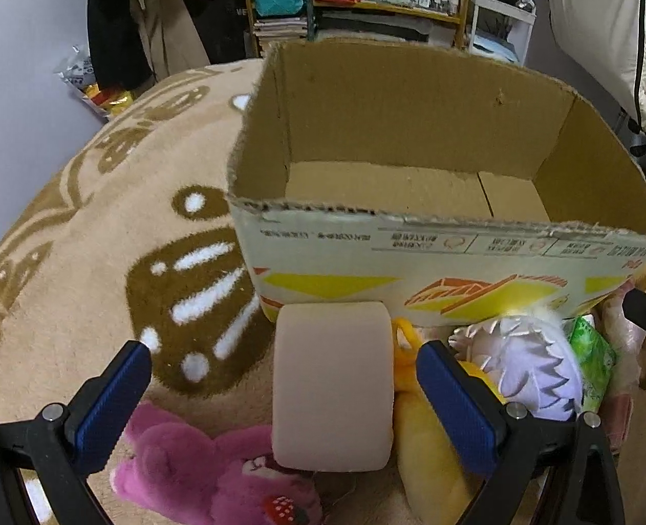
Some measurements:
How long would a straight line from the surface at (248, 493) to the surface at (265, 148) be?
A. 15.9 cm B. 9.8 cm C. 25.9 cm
A.
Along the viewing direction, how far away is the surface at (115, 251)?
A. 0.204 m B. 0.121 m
A.
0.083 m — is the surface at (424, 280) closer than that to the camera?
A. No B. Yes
A.
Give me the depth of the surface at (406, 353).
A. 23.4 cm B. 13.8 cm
B.
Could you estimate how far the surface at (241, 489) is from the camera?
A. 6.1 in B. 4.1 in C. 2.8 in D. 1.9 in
B.
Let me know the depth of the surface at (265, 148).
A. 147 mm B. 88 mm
A.
